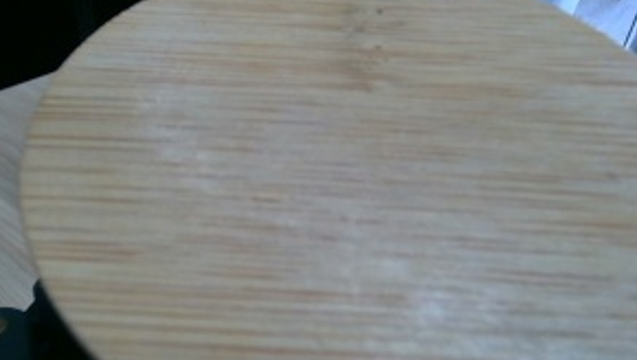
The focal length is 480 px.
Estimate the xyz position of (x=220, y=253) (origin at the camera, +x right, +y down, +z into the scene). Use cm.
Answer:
(-1.1, 0.8, 5.2)

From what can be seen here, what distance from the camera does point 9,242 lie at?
29.2cm

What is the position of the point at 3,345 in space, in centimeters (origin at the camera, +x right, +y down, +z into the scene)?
(-4.5, 2.4, 6.3)

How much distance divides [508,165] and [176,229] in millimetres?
43

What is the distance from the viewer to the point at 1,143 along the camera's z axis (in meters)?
0.37

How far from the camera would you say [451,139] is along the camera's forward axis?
67mm

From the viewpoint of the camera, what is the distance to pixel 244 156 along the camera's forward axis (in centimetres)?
6.1

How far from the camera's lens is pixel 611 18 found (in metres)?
3.08

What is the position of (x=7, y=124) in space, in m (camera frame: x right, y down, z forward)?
(-0.274, -0.050, 0.398)

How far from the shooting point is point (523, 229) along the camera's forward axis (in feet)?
0.19

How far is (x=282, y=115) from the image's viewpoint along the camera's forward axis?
0.219 ft

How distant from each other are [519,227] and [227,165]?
0.118 ft

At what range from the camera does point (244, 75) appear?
0.07m

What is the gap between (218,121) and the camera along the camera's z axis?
0.213 feet
